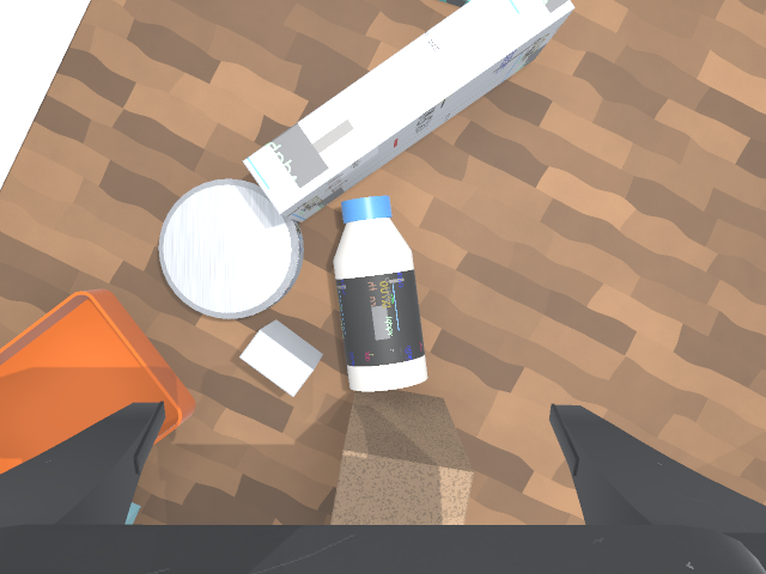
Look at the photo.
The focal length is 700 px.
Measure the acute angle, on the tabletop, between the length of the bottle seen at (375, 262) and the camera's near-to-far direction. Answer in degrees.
8°
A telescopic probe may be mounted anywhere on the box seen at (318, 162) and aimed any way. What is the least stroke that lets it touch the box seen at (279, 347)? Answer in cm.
7 centimeters
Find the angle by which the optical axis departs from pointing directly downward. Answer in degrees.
3°
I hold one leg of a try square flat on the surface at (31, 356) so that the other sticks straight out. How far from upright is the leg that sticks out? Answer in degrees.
0°
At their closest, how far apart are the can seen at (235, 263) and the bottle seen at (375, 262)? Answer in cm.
2 centimeters
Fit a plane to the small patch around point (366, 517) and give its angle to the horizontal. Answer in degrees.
0°
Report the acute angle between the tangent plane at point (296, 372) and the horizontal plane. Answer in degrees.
0°
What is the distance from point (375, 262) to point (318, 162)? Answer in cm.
8 centimeters
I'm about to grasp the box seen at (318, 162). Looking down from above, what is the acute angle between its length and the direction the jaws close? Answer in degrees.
36°
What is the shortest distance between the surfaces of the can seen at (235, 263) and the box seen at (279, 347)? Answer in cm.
1 centimeter
